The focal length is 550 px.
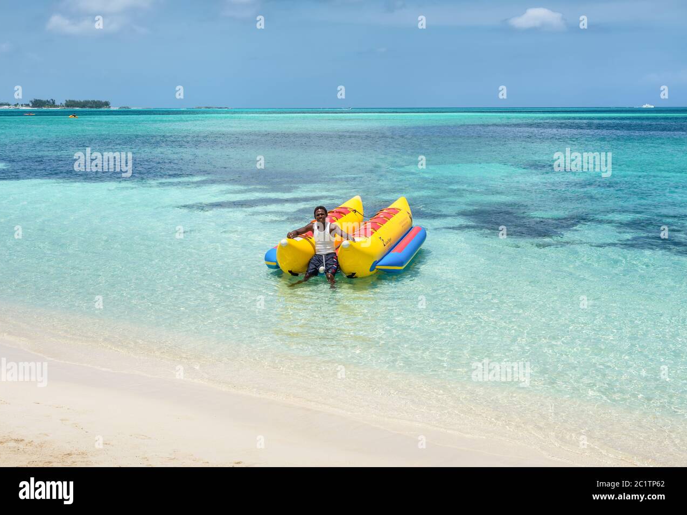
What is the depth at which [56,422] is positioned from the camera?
4.61 meters

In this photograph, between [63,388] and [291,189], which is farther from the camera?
[291,189]

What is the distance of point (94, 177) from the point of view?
880 inches

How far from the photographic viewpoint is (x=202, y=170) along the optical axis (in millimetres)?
24778

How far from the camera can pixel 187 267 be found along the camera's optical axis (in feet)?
33.7

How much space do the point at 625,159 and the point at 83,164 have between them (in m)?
27.2

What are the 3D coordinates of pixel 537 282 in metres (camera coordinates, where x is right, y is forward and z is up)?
(3.29, 9.37, -0.43)

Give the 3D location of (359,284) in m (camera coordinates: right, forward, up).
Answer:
(0.27, 9.23, -0.45)

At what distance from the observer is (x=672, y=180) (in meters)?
20.9

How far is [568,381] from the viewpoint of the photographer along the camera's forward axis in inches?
240

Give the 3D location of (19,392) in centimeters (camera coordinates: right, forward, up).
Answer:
(-311, 528, -130)

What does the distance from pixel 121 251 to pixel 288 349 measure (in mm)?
6136

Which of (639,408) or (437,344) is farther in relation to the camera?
(437,344)

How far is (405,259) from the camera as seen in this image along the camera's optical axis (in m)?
9.71

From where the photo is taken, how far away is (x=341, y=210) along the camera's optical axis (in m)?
11.0

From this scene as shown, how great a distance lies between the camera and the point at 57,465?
3820 mm

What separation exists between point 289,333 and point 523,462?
3.65 m

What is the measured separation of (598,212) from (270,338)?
38.1 ft

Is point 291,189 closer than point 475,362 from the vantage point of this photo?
No

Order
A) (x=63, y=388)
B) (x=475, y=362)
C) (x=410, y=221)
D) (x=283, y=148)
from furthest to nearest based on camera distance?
(x=283, y=148), (x=410, y=221), (x=475, y=362), (x=63, y=388)

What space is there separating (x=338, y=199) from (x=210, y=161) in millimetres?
13554

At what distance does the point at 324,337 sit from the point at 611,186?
1648 centimetres
